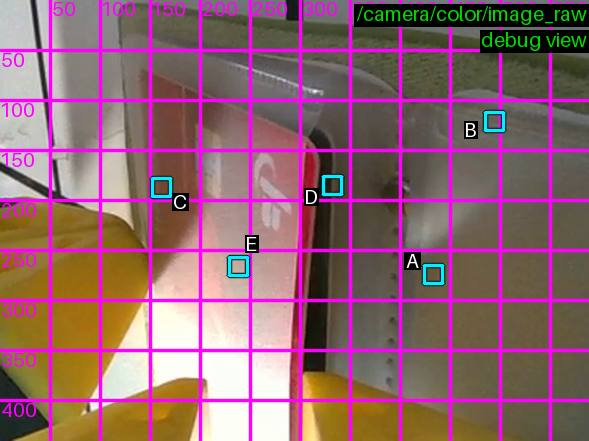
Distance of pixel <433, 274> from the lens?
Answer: 97 mm.
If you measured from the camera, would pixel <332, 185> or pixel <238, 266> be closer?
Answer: Pixel <332, 185>.
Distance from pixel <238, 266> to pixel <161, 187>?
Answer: 30 mm.
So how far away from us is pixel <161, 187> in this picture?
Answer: 141 mm.
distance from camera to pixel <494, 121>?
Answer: 84 mm.
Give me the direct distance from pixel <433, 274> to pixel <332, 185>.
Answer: 21 mm.
